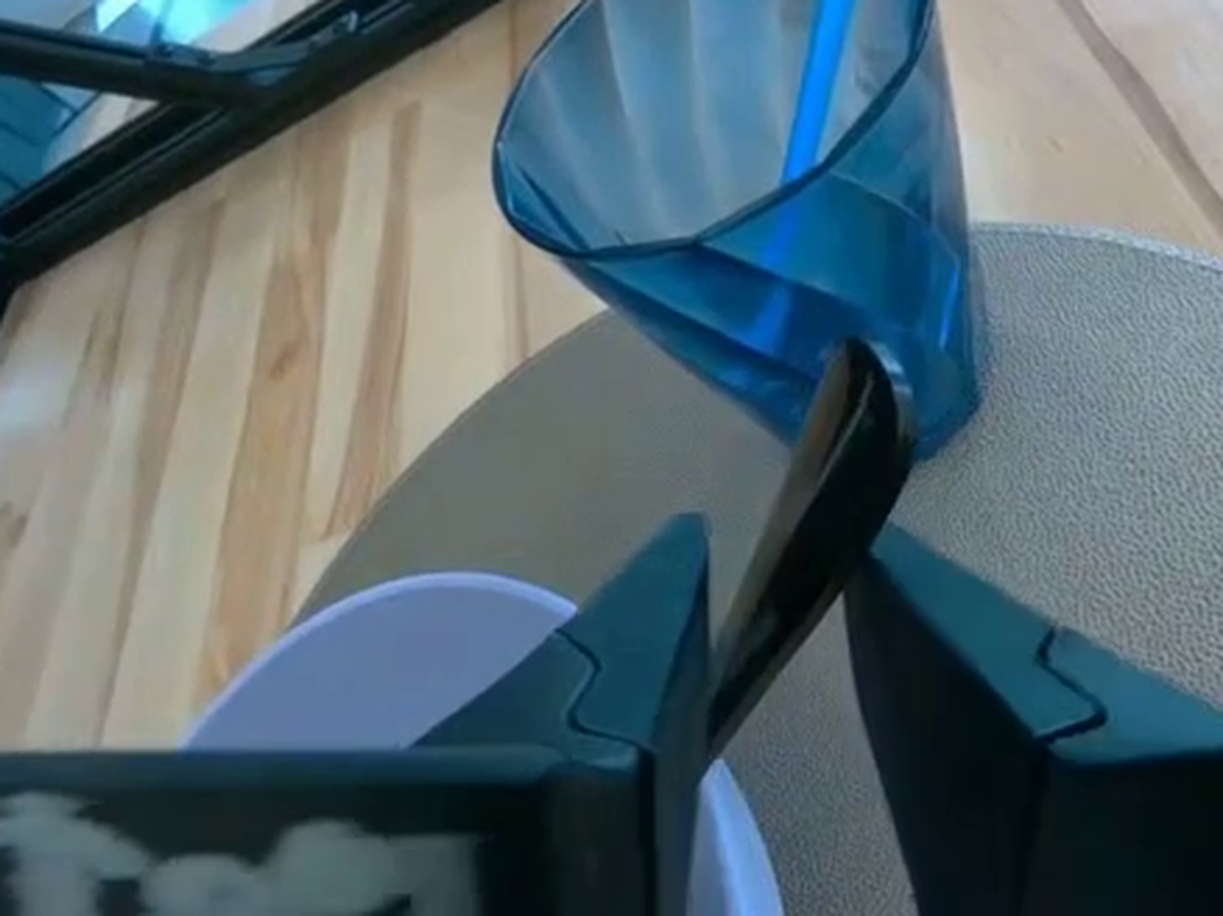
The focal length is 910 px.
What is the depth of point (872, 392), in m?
0.095
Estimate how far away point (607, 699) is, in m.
0.064
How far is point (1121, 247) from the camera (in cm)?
23.7
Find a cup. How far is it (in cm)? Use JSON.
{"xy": [752, 263], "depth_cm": 14.9}
